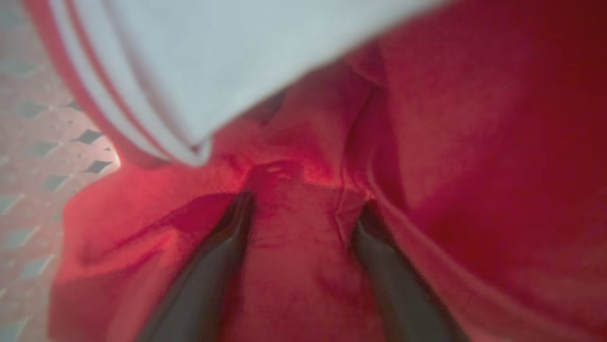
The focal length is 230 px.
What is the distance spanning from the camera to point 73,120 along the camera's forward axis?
9.5 centimetres

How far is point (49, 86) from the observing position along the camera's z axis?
0.083 meters

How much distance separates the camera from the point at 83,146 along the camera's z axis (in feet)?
0.333

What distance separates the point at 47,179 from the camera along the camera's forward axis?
9.0 cm

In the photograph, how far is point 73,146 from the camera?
0.097 m

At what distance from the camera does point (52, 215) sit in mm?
94
